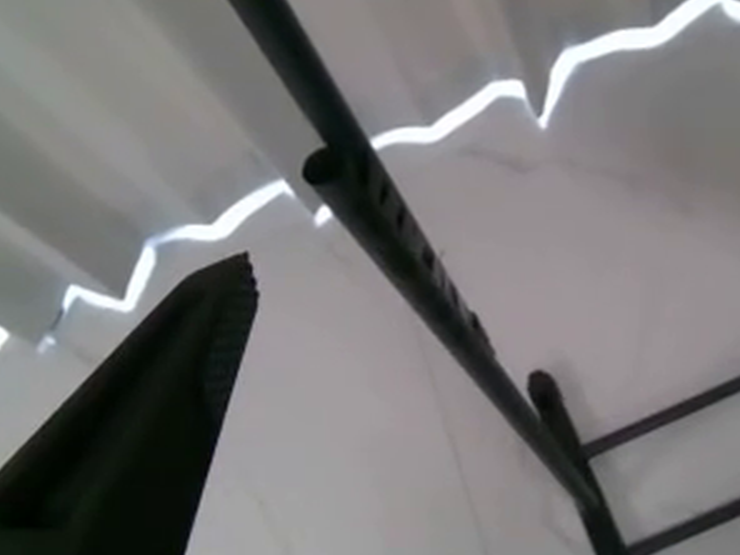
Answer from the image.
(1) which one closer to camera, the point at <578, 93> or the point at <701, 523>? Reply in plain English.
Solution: The point at <701, 523> is closest.
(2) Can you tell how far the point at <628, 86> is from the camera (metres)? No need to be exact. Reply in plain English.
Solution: That's 1.3 m.
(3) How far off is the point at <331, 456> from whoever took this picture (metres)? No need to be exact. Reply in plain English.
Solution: Approximately 1.2 m.
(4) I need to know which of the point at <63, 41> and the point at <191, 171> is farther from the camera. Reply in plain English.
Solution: Farther: the point at <191, 171>
